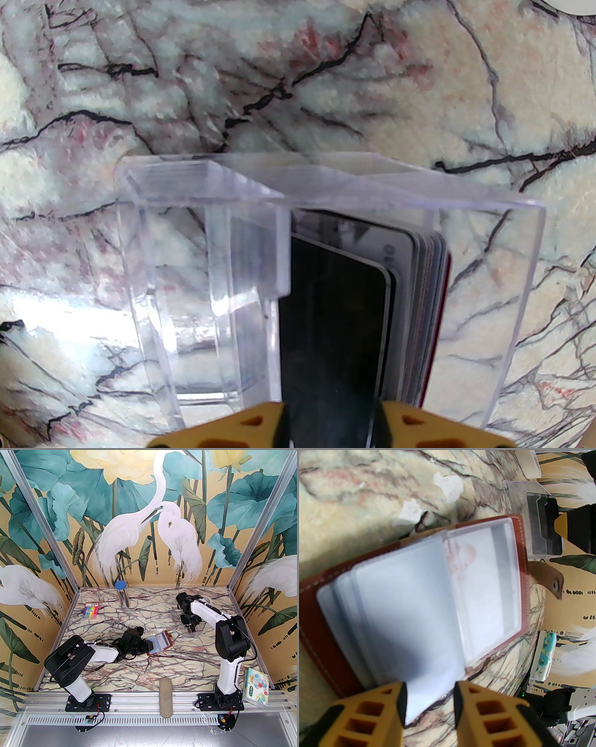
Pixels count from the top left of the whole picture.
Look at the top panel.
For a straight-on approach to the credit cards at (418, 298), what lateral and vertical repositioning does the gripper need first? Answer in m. right by 0.017 and up by 0.024
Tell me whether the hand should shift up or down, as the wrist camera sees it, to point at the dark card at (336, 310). up
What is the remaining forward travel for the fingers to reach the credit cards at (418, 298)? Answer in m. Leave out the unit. 0.007
